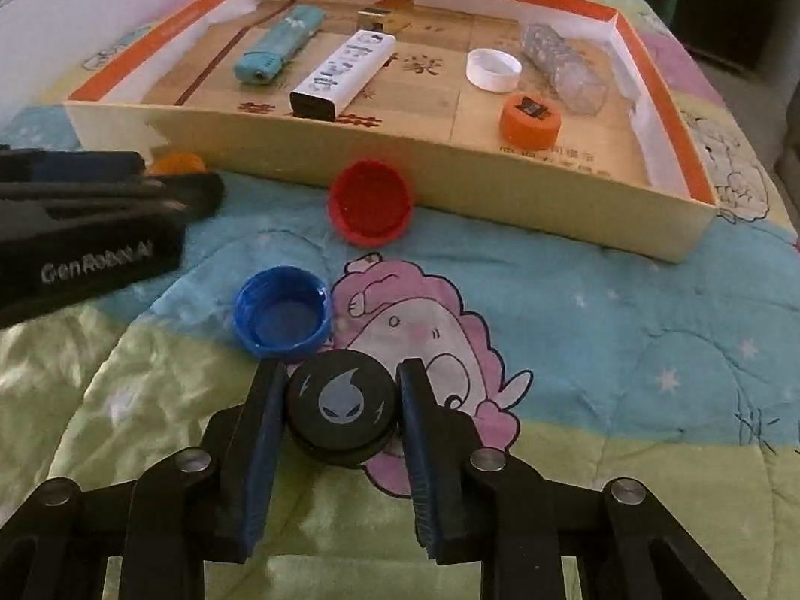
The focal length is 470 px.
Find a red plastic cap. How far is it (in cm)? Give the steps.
Position in the image: (368, 195)
Edges: (340, 174), (401, 235)
Size in the image = sqrt((401 - 340)^2 + (235 - 174)^2) = 86 px
True size: about 3.1 cm
Distance from the camera = focal length * true size / size in the image = 470 * 3.1 / 86 = 16.9 cm
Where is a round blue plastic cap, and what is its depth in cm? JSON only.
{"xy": [284, 307], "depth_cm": 14.9}
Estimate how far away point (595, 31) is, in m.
0.283
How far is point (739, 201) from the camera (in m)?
0.181
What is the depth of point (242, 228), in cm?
17.7
